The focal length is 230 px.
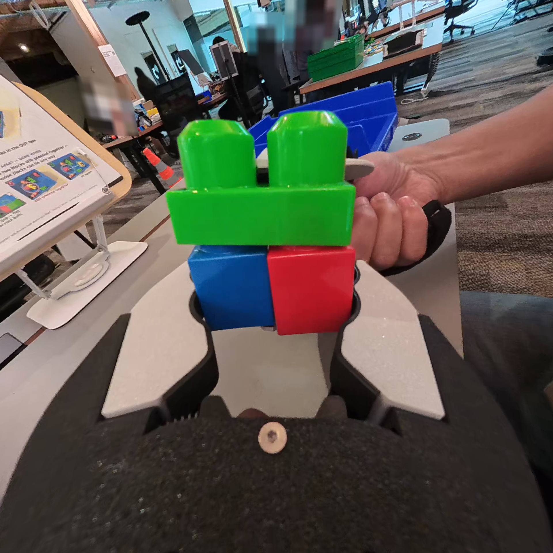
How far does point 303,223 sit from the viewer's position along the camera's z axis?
7.9cm

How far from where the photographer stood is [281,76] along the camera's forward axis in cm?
241.0

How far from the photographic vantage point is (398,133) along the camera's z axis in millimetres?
506

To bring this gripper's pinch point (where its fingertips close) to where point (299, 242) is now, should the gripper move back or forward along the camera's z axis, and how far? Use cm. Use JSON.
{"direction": "back", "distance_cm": 6.0}

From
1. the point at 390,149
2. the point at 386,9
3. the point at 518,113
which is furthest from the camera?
the point at 386,9

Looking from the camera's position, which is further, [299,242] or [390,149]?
[390,149]

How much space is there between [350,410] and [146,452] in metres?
0.06

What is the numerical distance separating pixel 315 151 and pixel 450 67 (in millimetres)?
4850

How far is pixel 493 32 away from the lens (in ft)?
12.46

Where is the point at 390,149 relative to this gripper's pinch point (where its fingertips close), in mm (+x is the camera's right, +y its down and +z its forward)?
(231, -248, 325)

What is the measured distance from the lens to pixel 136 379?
0.07m

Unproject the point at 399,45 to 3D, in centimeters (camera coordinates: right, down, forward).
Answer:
(65.6, -123.0, 123.7)

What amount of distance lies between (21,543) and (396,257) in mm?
193

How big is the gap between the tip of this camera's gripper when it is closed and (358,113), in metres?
0.49

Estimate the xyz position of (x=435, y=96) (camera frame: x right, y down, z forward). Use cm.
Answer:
(179.9, -203.7, 262.7)

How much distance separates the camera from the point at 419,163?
0.21 metres

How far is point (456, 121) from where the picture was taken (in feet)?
6.69

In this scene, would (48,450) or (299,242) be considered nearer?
(48,450)

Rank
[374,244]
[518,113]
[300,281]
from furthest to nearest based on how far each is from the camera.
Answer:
[518,113] → [374,244] → [300,281]

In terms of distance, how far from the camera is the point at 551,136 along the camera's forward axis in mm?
200

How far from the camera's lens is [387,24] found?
1.94 meters

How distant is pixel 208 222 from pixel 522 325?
43.1 centimetres

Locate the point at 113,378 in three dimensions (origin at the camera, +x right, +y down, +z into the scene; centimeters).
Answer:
(-4.5, 2.8, 6.4)

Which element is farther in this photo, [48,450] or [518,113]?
[518,113]

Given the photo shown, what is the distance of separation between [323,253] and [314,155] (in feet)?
0.11

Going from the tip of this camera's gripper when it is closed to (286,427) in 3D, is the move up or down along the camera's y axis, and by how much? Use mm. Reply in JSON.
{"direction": "down", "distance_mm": 43}

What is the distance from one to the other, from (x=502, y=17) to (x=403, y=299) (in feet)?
22.55
